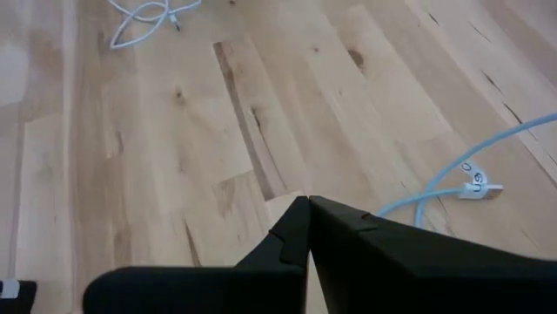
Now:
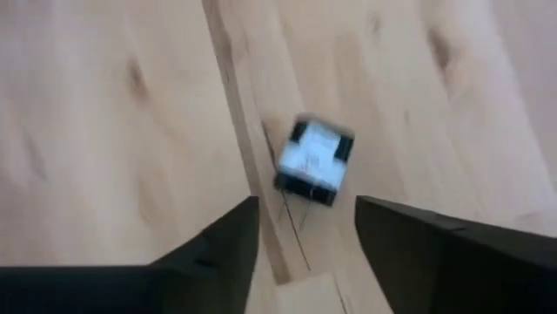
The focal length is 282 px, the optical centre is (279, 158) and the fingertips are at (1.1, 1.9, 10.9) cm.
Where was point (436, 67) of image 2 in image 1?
[356, 66]
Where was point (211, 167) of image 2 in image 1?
[222, 137]
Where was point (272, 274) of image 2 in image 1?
[262, 194]
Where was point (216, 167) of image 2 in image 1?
[225, 136]
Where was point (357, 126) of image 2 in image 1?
[309, 104]
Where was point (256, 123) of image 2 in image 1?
[248, 109]
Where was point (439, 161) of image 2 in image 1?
[366, 115]
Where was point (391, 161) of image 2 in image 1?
[334, 120]
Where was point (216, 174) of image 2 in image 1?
[225, 140]
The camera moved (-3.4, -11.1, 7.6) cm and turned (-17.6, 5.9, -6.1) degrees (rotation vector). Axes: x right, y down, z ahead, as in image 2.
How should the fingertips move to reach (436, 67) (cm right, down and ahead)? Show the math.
In image 1: (356, 66)
Lens distortion: small
Without the rotation = (356, 66) rotated by (17.6, -5.9, 6.1) degrees = (351, -31)
Shift in y = -31 - 67 = -98 px
Pixels from centre = -31 - 158 = -189 px
Depth = (focal length · move down - pixels from centre · move ahead) / shift = (282 · (-11.1) - (-189) · 7.6) / (-98) = (-3130.2 - (-1436.4)) / (-98) = -1693.8 / (-98) = 17.3 cm
Right of the camera = (x - centre x) · depth / focal length = (436 - 279) · 17.3 / 282 = 9.6 cm
Down from the camera = (y - centre y) · depth / focal length = (67 - 158) · 17.3 / 282 = -5.6 cm
From the fingertips = (right, down, depth) - fingertips = (9.6, -5.6, 17.3) - (1.1, 1.9, 10.9) = (8.5, -7.5, 6.4) cm
Between the fingers? no
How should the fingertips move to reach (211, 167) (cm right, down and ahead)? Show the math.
In image 1: (222, 137)
Lens distortion: small
Without the rotation = (222, 137) rotated by (17.6, -5.9, 6.1) degrees = (193, 34)
Shift in y = 34 - 167 = -133 px
Pixels from centre = 34 - 158 = -124 px
Depth = (focal length · move down - pixels from centre · move ahead) / shift = (282 · (-11.1) - (-124) · 7.6) / (-133) = (-3130.2 - (-942.4)) / (-133) = -2187.8 / (-133) = 16.4 cm
Right of the camera = (x - centre x) · depth / focal length = (211 - 279) · 16.4 / 282 = -4.0 cm
Down from the camera = (y - centre y) · depth / focal length = (167 - 158) · 16.4 / 282 = 0.5 cm
From the fingertips = (right, down, depth) - fingertips = (-4.0, 0.5, 16.4) - (1.1, 1.9, 10.9) = (-5.1, -1.4, 5.5) cm
Between the fingers? no
